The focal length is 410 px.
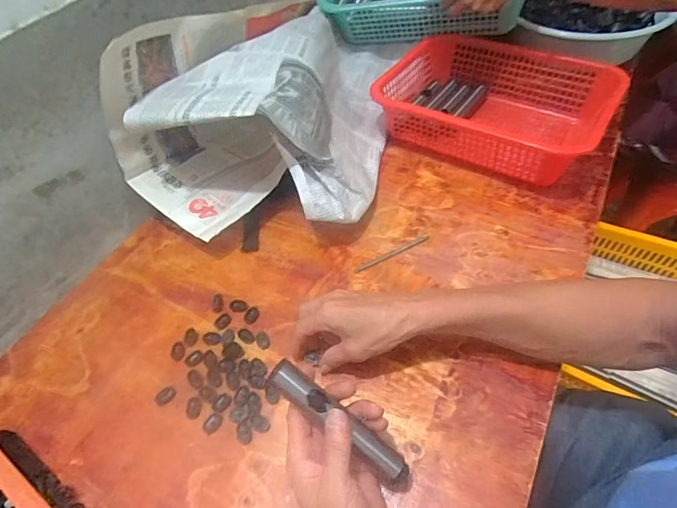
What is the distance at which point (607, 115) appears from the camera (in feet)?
1.81

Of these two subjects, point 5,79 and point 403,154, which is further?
point 403,154

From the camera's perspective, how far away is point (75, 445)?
434mm

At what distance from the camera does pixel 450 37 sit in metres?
0.71

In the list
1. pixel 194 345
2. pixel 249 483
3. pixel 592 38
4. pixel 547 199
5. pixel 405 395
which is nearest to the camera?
pixel 249 483

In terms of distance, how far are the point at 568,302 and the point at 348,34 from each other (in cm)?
61.1

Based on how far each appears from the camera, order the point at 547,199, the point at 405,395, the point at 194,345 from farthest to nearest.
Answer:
1. the point at 547,199
2. the point at 194,345
3. the point at 405,395

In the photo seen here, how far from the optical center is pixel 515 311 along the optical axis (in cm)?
39.7

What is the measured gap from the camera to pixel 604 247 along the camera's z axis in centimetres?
95.7

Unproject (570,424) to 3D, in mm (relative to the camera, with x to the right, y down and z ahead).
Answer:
(266, 196, 467)

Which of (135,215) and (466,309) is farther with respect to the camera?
(135,215)

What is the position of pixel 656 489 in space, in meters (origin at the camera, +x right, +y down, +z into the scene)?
(0.242, 0.179, 0.310)

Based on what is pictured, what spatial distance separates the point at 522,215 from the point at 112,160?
567mm

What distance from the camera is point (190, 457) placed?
1.347ft

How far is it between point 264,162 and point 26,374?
40.8 cm

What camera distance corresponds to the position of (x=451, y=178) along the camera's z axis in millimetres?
635

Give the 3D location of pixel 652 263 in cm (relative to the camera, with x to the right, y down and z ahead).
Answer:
(71.1, 2.2, 92.5)

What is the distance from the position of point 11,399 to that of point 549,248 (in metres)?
0.68

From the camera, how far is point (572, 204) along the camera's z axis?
0.57 metres

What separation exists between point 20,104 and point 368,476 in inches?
20.36

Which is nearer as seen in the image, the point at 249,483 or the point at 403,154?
the point at 249,483

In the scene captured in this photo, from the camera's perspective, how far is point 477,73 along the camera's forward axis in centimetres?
71.8

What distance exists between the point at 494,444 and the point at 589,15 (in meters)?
0.71
